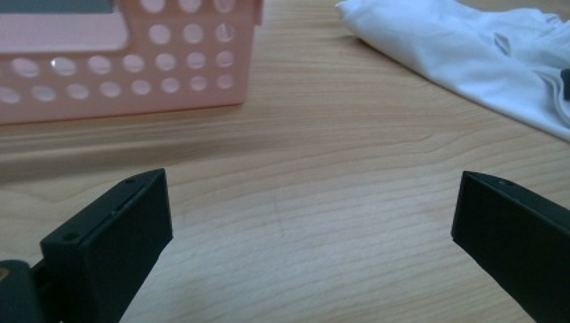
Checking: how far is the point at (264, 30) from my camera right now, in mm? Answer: 248 mm
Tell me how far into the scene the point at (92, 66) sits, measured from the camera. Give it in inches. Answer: 5.5 in
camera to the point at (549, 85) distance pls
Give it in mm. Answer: 235 mm
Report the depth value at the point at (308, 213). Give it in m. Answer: 0.152 m
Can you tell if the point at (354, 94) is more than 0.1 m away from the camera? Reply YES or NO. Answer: YES
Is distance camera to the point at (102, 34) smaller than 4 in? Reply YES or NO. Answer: NO
